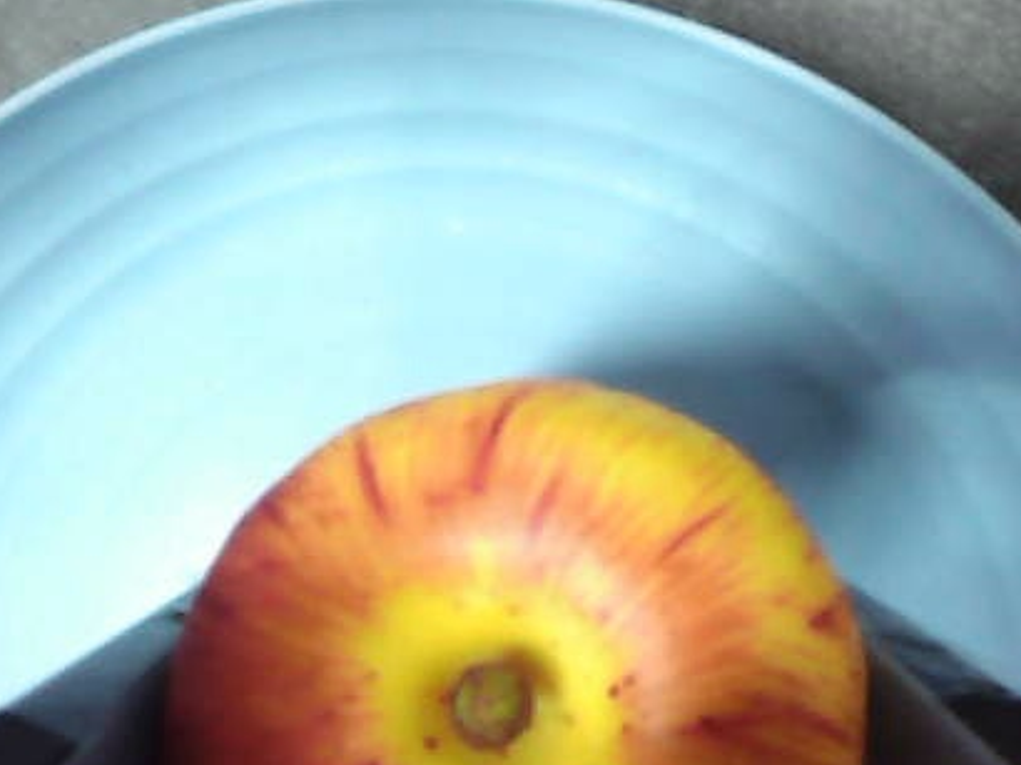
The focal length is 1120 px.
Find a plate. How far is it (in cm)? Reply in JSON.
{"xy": [290, 215], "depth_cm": 15.6}
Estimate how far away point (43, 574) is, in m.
0.162
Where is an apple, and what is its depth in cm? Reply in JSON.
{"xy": [529, 646], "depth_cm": 9.1}
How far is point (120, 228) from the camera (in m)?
0.155
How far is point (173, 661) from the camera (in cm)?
10.4
